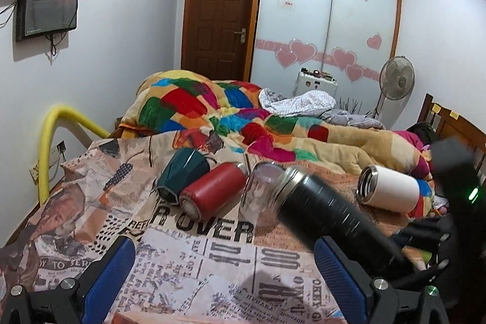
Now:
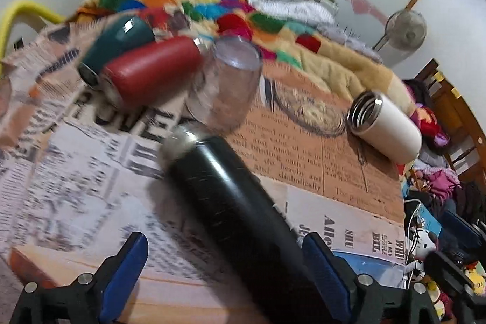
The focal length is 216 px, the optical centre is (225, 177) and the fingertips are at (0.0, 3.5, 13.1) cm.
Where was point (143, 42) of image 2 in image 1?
[203, 170]
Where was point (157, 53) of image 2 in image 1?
[217, 179]
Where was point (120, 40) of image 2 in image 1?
[188, 170]
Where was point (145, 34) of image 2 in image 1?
[203, 164]
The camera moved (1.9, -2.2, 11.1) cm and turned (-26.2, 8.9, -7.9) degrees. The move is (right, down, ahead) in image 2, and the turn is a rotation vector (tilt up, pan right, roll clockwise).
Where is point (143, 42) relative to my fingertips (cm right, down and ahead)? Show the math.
Same point in image 1: (203, 170)
Lens distortion: too large to triangulate
Depth by eye ≈ 20.2 cm
Right of the camera ≈ -9.6 cm
Down from the camera ≈ -15.7 cm
From the fingertips = (right, down, depth) - fingertips = (-9.6, -15.7, 20.2) - (0.0, 3.5, 13.1) = (-9.6, -19.2, 7.1) cm
Between the fingers? no
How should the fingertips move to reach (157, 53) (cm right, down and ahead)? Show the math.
Same point in image 1: (217, 179)
Lens distortion: too large to triangulate
Depth by eye ≈ 19.2 cm
Right of the camera ≈ -7.2 cm
Down from the camera ≈ -13.0 cm
From the fingertips = (right, down, depth) - fingertips = (-7.2, -13.0, 19.2) - (0.0, 3.5, 13.1) = (-7.2, -16.5, 6.1) cm
Between the fingers? no
